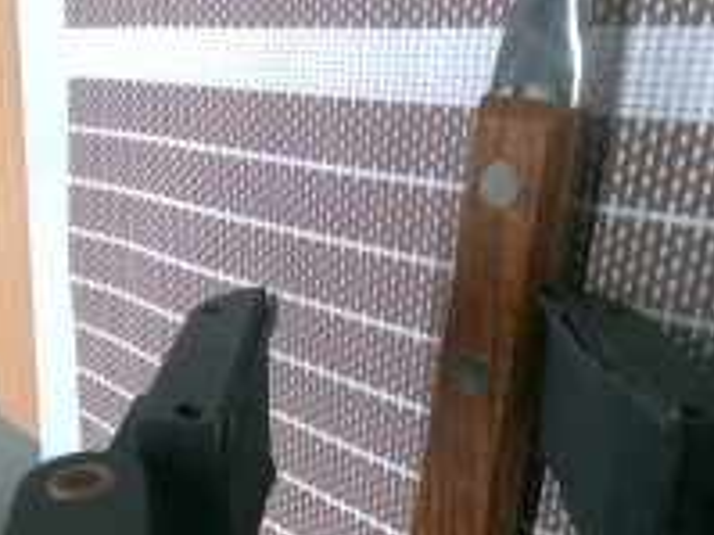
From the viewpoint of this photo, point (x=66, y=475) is 2.7 inches away.
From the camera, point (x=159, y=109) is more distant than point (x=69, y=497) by 4.0 inches.
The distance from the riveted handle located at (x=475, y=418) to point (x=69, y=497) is 2.0 inches.
